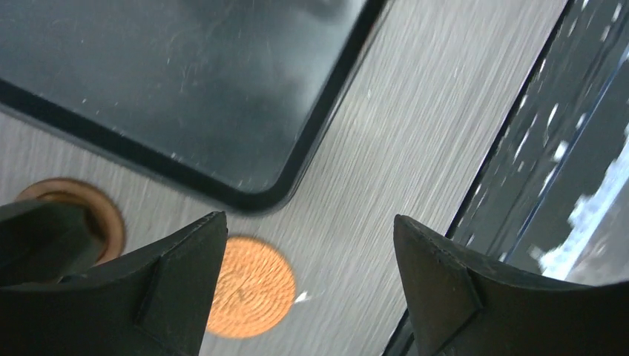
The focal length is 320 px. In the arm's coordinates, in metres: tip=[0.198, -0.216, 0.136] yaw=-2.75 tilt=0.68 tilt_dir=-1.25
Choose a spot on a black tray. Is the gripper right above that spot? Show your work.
Black tray: pixel (193, 85)
Where the gripper would land: (303, 178)
Gap right in the image ≈ -0.085 m
Gap up in the image ≈ 0.070 m
Image right, in the arm's axes = (cos(yaw), sin(yaw)) = (cos(-2.75), sin(-2.75)) = (-0.924, -0.382)
Image up, in the arm's axes = (-sin(yaw), cos(yaw)) = (0.382, -0.924)
Move = gap right · image right + gap up · image up = -0.085 · (-0.924, -0.382) + 0.070 · (0.382, -0.924) = (0.105, -0.032) m
Goal = tip + move = (0.198, -0.216) + (0.105, -0.032) = (0.303, -0.248) m
Distance to move = √(0.105² + (-0.032)²) = 0.110 m
Lined up (within 0.02 m)? 0.110 ≥ 0.02, so no
